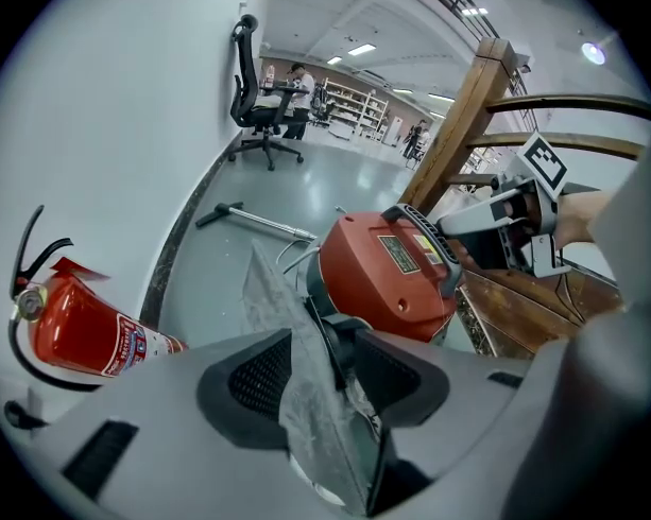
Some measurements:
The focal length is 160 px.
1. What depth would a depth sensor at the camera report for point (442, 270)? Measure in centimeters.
20.3 cm, roughly.
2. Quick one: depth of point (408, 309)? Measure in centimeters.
Point (408, 309) sits about 14.0 cm away.
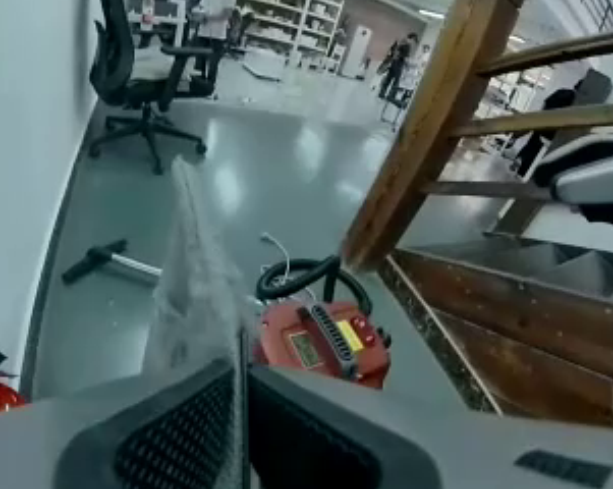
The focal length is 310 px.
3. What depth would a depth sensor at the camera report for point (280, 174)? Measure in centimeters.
185.7 cm, roughly.
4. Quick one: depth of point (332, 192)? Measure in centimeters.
Point (332, 192) sits about 191.9 cm away.
